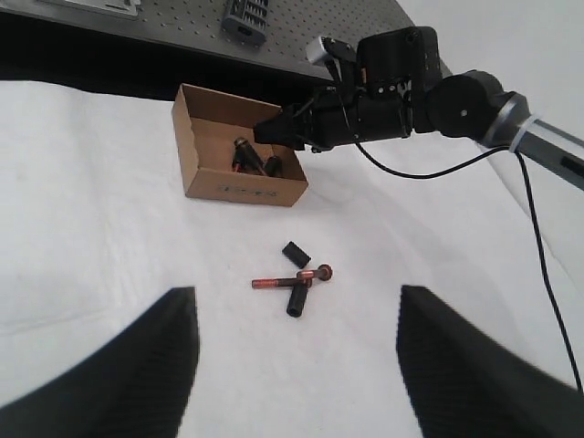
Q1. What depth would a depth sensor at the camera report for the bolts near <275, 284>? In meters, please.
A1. 0.53

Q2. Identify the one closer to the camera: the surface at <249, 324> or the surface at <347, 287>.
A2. surface at <249, 324>

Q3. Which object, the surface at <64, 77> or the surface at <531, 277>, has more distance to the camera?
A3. surface at <531, 277>

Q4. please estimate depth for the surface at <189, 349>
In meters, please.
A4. 0.11

